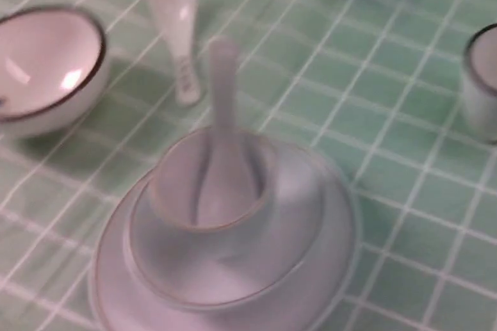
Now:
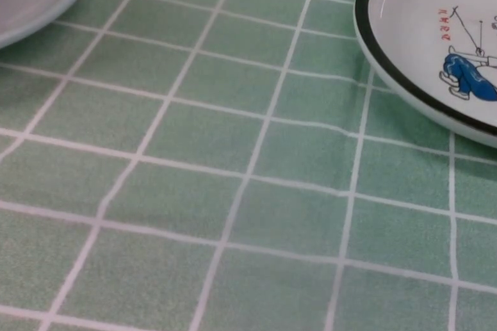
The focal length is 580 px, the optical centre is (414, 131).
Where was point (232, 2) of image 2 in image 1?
[458, 263]
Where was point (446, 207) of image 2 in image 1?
out of view
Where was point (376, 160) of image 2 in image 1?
out of view
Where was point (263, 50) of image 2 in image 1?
[478, 329]
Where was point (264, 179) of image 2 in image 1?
out of view
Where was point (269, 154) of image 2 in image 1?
out of view
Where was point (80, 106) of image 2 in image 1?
out of view
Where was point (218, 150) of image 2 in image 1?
out of view
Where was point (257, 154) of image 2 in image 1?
out of view
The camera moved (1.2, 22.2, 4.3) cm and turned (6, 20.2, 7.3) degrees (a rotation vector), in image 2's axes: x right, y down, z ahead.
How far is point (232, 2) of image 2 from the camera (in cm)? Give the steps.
In image 1: (458, 263)
Lens distortion: small
Without the rotation = (458, 263) rotated by (-6, -20.2, -7.3) degrees = (270, 341)
Shift in y = 341 - 2 = 339 px
Pixels from centre = 341 - 131 = 210 px
Depth = (focal length * move down - pixels from centre * move ahead) / shift = (580 * 22.2 - 210 * 4.3) / 339 = (12876 - 903) / 339 = 11973 / 339 = 35.3 cm
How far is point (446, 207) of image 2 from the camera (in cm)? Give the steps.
In image 1: out of view, so can't triangulate
Depth: about 27.5 cm
